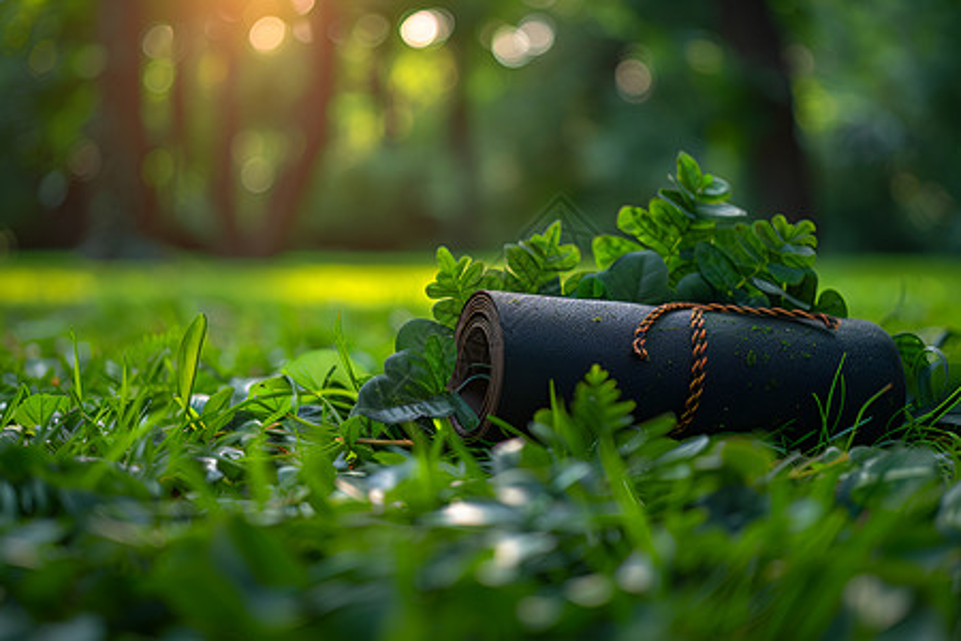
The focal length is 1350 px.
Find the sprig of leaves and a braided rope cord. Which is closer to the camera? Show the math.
Sprig of leaves: at (720, 246), depth ≈ 184.0 cm
Braided rope cord: at (703, 340), depth ≈ 165.6 cm
Depths: 165.6 < 184.0
Closer: braided rope cord
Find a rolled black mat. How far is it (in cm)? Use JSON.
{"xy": [663, 381], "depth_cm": 162.9}
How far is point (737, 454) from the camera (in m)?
1.289
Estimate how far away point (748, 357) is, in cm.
165.8
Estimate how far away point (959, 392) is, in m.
1.742
